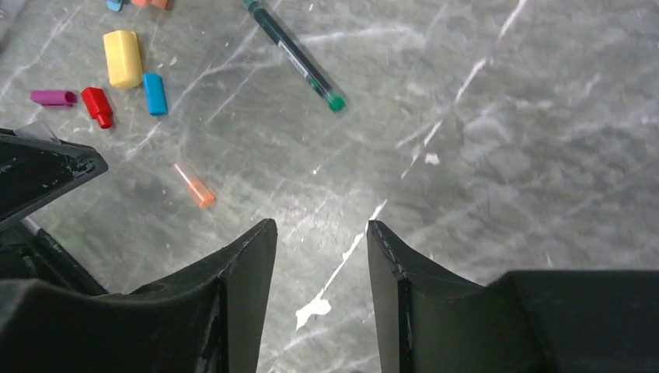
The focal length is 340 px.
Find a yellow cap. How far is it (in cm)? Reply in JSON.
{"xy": [123, 58], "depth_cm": 25.0}
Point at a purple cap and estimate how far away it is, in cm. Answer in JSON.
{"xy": [54, 96], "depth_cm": 28.8}
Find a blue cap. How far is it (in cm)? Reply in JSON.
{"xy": [154, 93], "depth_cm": 25.4}
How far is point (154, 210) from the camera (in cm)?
27.6
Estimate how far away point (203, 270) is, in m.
0.088
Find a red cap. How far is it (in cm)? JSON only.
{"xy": [98, 106], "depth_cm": 27.2}
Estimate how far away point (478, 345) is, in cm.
4.4
